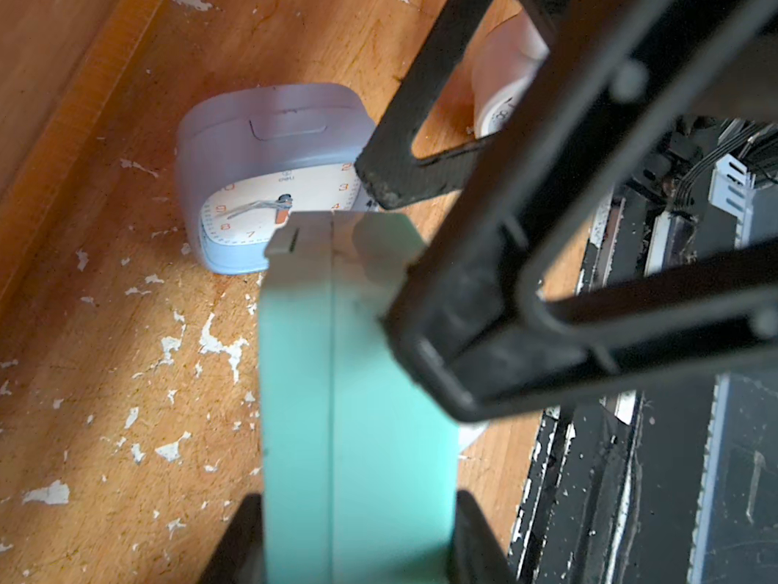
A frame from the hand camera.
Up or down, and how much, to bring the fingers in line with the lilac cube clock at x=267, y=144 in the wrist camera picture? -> 3.2 cm up
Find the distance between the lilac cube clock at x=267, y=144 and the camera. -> 18.7 cm
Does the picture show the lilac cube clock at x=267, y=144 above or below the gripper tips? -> above
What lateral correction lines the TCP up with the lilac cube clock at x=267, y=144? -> 3.2 cm to the left
